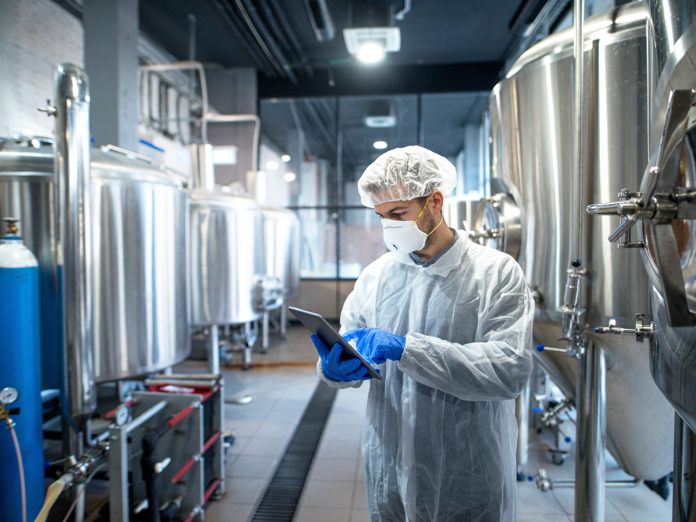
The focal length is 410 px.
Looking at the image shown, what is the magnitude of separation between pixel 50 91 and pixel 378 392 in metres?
3.45

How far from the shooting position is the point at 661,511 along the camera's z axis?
193 cm

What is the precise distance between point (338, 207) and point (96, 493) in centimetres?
493

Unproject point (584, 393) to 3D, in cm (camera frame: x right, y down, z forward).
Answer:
(78, 44, 138)

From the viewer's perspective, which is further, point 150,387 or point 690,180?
point 150,387

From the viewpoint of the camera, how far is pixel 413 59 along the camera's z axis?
5.46 metres

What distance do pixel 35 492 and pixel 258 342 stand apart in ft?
12.3

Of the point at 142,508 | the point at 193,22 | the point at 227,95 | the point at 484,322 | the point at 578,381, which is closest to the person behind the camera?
the point at 484,322

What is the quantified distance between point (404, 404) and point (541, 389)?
202 cm

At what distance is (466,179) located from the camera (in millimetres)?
6353

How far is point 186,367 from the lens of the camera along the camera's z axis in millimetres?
4231

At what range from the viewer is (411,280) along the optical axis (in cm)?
121

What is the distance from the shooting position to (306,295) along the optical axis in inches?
251

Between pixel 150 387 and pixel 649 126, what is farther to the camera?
pixel 150 387

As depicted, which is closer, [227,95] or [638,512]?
[638,512]

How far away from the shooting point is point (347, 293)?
244 inches

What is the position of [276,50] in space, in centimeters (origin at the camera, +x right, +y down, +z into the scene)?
(-80, -237, 464)

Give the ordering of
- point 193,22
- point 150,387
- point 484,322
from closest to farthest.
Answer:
point 484,322 < point 150,387 < point 193,22

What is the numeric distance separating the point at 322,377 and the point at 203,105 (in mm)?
2927

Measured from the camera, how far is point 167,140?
4.81 m

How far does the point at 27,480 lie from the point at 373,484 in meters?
1.29

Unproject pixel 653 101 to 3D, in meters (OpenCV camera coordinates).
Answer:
(0.59, -0.31, 0.81)

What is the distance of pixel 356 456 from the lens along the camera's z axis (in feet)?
8.15
